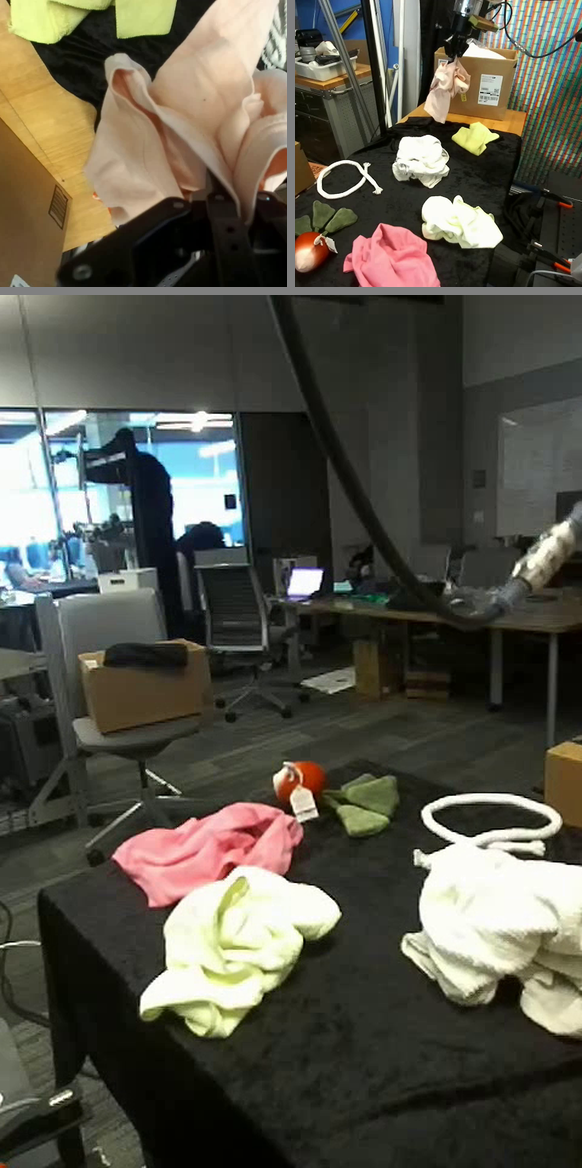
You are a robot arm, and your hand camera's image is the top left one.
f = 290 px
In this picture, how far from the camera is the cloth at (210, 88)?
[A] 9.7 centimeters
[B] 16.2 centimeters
[B] 16.2 centimeters
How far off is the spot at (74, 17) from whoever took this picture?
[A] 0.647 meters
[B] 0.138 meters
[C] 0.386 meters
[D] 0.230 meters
[C] 0.386 meters
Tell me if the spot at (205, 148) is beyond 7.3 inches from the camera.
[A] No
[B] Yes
[A] No
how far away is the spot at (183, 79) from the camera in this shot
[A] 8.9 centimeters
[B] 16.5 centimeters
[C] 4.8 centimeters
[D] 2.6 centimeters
[B] 16.5 centimeters
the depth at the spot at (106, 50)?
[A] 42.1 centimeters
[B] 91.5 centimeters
[A] 42.1 centimeters
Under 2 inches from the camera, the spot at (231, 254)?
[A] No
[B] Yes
[A] No
